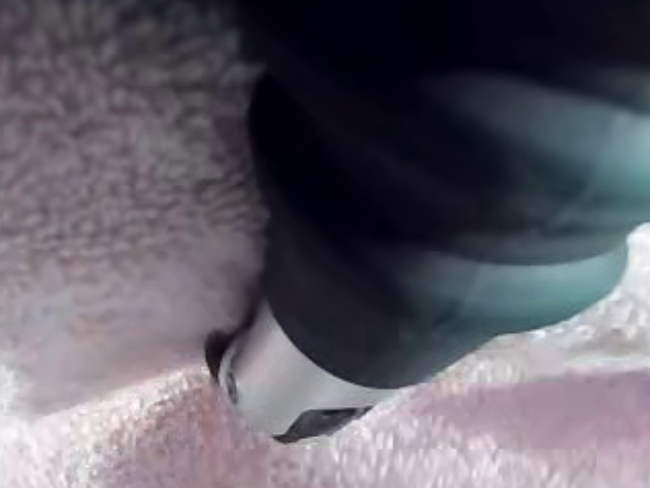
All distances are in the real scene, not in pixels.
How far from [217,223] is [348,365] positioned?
0.032m

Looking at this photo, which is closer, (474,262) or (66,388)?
(474,262)

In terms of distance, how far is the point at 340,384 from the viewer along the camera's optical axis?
0.087 m

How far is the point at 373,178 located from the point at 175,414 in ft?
0.228

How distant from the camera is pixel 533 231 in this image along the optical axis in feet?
0.205

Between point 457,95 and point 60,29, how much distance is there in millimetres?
55

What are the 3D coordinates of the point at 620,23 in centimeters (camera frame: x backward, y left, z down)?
(-5.0, -2.2, -1.6)

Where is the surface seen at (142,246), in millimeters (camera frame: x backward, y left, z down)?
(-98, 29, 0)

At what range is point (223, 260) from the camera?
3.98 inches

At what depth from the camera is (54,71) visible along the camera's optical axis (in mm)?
87

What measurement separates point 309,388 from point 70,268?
4.2cm

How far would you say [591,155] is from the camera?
0.185 feet

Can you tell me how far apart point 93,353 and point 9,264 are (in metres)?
0.020

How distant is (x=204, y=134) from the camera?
9.3 cm

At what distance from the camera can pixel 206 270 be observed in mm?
101

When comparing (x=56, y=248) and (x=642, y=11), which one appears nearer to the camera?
(x=642, y=11)

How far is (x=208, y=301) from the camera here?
0.341 feet

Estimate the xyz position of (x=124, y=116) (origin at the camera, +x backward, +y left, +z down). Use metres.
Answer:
(-0.091, 0.029, -0.018)

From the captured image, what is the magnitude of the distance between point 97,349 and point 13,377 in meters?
0.015

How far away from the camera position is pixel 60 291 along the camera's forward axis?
0.318 ft
